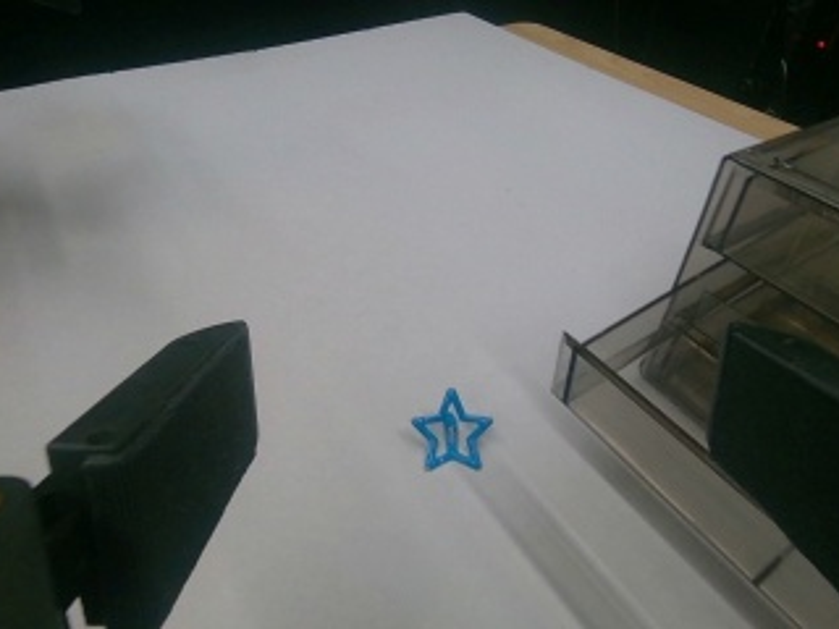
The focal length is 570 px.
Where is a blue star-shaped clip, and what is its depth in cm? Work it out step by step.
Pixel: (452, 415)
Edge pixels: (450, 389), (454, 459)
Apparent size = √((454 - 450)² + (459 - 389)²) = 70 px
Real size ≈ 2.7 cm
Distance = focal length × real size / apparent size = 570 × 2.7 / 70 = 22.0 cm
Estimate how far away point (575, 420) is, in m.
0.228
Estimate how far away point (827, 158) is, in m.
0.190
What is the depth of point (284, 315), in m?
0.272
